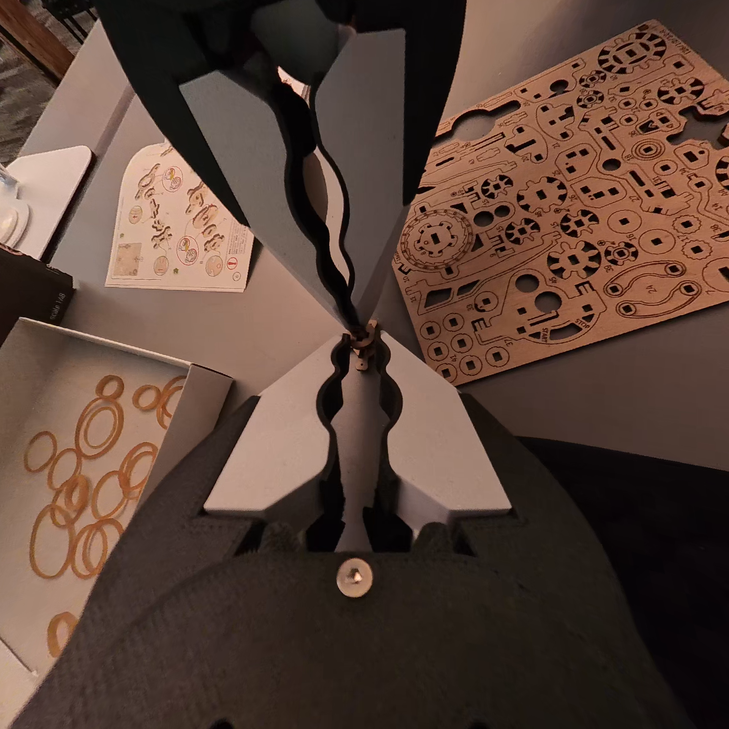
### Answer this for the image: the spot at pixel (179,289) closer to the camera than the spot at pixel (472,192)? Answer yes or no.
no

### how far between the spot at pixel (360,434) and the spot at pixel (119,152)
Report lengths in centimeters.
Somewhere around 38.6 cm.

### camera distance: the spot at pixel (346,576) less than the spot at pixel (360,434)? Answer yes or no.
yes

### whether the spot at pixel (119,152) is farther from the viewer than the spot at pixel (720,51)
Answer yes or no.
yes

